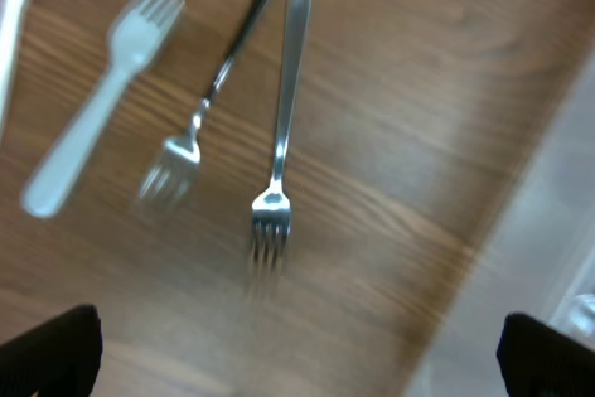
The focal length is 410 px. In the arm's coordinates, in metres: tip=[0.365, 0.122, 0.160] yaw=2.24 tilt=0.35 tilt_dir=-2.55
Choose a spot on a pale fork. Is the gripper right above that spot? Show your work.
Pale fork: pixel (0, 61)
Spot straight below the gripper: (293, 206)
Offset right in the picture ≈ -0.175 m
Offset up in the picture ≈ 0.086 m
Picture right, in the arm's axes = (cos(yaw), sin(yaw)) = (cos(2.24), sin(2.24)) = (-0.620, 0.784)
Picture up, in the arm's axes = (-sin(yaw), cos(yaw)) = (-0.784, -0.620)
Move = offset right * picture right + offset up * picture up = -0.175 * (-0.620, 0.784) + 0.086 * (-0.784, -0.620) = (0.041, -0.191) m
Goal = tip + move = (0.365, 0.122) + (0.041, -0.191) = (0.406, -0.069) m
Length of the move = sqrt(0.041^2 + (-0.191)^2) = 0.195 m
Lined up (within 0.02 m)? 0.195 >= 0.02, so no
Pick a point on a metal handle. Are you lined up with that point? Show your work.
Metal handle: pixel (299, 4)
Spot straight below the gripper: (293, 206)
Offset right in the picture ≈ 0.002 m
Offset up in the picture ≈ 0.122 m
Picture right, in the arm's axes = (cos(yaw), sin(yaw)) = (cos(2.24), sin(2.24)) = (-0.620, 0.784)
Picture up, in the arm's axes = (-sin(yaw), cos(yaw)) = (-0.784, -0.620)
Move = offset right * picture right + offset up * picture up = 0.002 * (-0.620, 0.784) + 0.122 * (-0.784, -0.620) = (-0.097, -0.074) m
Goal = tip + move = (0.365, 0.122) + (-0.097, -0.074) = (0.268, 0.048) m
Length of the move = sqrt((-0.097)^2 + (-0.074)^2) = 0.122 m
Lined up (within 0.02 m)? 0.122 >= 0.02, so no
